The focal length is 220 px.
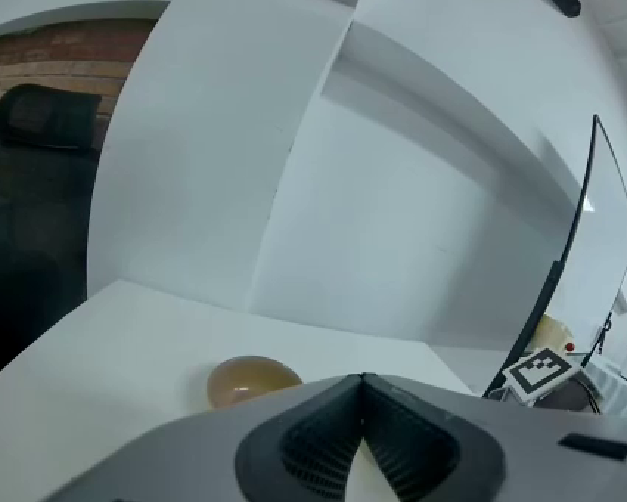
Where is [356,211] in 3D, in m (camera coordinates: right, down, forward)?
(0.123, -0.117, 0.640)

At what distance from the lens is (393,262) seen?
68.6cm

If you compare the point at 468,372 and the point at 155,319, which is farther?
the point at 468,372

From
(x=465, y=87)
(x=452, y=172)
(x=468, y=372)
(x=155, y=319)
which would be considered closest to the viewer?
(x=155, y=319)

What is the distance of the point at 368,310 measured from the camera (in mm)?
717

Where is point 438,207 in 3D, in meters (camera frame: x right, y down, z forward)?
(0.412, -0.153, 0.660)

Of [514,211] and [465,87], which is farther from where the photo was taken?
[514,211]

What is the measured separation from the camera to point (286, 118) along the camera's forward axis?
405 millimetres

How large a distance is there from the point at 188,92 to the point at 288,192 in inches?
13.23

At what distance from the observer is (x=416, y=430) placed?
58 mm

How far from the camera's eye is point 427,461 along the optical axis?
5.2 cm

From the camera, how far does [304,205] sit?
0.623 m

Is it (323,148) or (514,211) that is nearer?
(323,148)

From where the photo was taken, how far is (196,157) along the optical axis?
1.331 feet

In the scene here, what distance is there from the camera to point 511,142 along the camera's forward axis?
515 mm

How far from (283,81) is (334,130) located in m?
0.228

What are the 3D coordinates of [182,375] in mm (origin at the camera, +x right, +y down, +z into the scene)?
(-186, 165, 266)

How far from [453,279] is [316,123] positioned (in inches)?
28.17

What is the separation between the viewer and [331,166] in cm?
60.6

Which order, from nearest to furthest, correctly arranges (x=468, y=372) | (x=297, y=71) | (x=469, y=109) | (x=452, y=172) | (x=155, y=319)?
(x=155, y=319)
(x=297, y=71)
(x=469, y=109)
(x=452, y=172)
(x=468, y=372)

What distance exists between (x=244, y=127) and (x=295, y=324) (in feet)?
1.391

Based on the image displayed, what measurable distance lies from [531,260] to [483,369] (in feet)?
2.123

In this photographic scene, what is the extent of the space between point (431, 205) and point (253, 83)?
23.70 inches
